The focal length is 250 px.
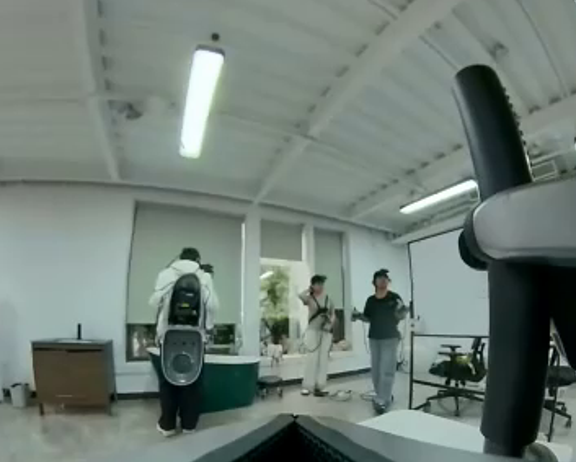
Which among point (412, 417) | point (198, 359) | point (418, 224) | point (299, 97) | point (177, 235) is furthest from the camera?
point (418, 224)

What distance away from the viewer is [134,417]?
163.9 centimetres

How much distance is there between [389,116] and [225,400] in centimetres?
323.4

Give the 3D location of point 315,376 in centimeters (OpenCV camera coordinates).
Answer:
(34.6, 175.2, 262.3)

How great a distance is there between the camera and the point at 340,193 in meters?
3.76

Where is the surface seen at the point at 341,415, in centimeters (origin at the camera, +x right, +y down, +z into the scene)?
(54.2, 177.4, 192.2)

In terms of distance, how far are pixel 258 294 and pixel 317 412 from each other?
1719mm

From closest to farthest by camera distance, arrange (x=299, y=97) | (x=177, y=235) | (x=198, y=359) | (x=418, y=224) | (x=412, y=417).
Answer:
(x=412, y=417), (x=198, y=359), (x=299, y=97), (x=177, y=235), (x=418, y=224)

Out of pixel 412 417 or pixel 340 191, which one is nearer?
pixel 412 417

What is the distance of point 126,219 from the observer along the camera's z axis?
283.6 cm

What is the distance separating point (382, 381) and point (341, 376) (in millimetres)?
1458

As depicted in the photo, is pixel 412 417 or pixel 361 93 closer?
pixel 412 417

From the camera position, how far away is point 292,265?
373.9 centimetres

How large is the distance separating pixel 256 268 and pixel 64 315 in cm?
251.4

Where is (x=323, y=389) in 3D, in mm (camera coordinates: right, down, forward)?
(467, 1984, 2658)

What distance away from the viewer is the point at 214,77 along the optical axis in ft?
5.02

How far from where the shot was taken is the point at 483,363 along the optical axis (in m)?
1.79

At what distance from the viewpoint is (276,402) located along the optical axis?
7.571 feet

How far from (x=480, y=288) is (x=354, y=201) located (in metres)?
2.65

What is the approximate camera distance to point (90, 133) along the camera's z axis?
84.77 inches

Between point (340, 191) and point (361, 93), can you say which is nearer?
point (361, 93)

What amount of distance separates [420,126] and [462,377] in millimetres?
2504

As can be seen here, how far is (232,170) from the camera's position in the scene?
10.240 feet
